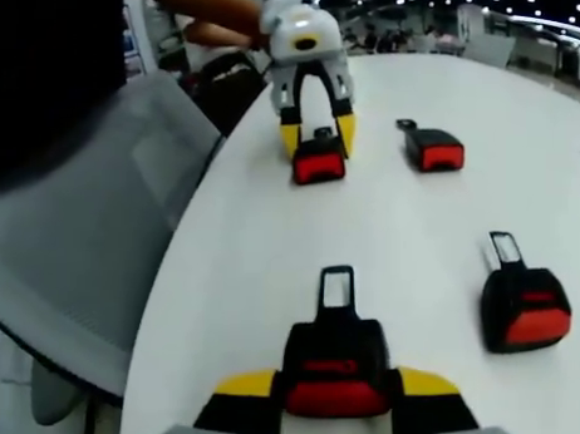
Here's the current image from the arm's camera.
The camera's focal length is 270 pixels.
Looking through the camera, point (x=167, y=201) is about 31.1 centimeters away.
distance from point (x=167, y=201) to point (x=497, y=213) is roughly 35.5 centimeters
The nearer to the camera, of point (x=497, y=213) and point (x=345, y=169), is point (x=497, y=213).
